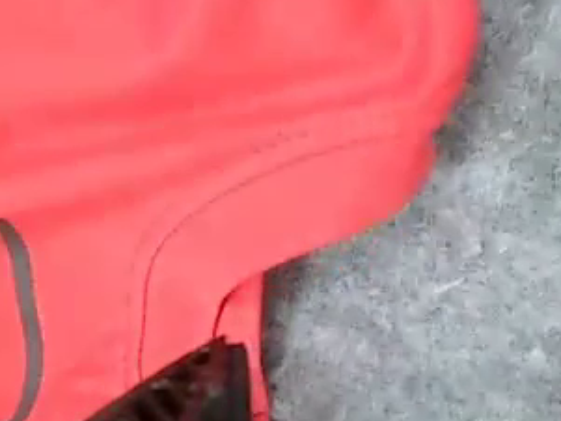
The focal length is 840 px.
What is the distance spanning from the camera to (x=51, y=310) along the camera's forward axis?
0.211m

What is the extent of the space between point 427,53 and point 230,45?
4.3 cm

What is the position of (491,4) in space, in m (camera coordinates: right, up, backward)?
(0.046, 0.044, -0.185)

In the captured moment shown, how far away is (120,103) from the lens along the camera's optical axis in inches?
7.57

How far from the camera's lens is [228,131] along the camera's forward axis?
191 mm

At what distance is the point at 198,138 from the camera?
0.629 ft

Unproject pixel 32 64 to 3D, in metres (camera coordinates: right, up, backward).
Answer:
(-0.055, 0.033, -0.193)

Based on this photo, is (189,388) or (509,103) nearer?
(189,388)

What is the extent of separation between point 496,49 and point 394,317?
70mm

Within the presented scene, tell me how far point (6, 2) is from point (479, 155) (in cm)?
11.2

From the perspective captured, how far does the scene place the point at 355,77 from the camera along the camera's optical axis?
184 millimetres

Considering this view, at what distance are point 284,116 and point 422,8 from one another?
0.122 ft

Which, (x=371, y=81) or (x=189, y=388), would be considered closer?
(x=189, y=388)

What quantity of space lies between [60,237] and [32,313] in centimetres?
2.3

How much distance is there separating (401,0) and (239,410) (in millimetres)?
97

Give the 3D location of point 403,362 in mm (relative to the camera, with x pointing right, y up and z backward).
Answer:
(32, -39, -216)

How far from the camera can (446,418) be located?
22.0 centimetres

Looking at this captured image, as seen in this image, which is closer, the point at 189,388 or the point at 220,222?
the point at 189,388

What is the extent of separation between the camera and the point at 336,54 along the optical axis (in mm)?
184

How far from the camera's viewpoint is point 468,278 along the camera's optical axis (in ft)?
0.678

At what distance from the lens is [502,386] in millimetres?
216
